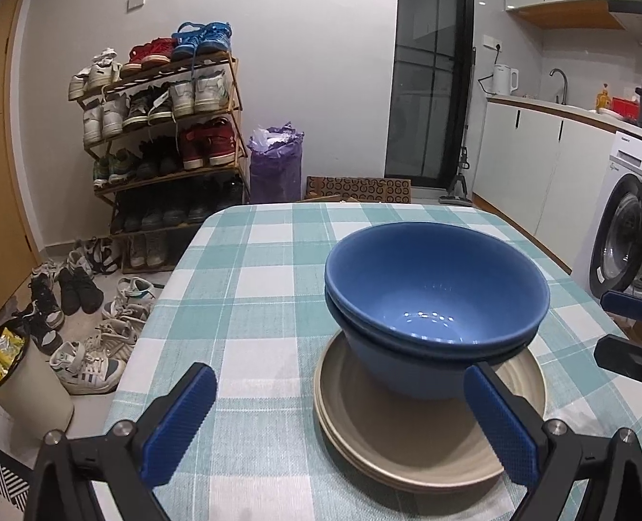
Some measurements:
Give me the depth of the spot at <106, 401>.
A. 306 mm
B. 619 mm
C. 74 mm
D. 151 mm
B

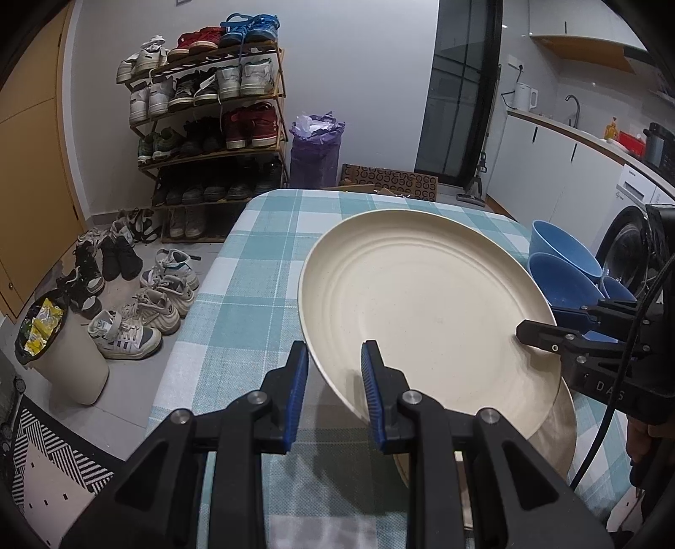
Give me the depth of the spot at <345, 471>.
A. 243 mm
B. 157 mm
B

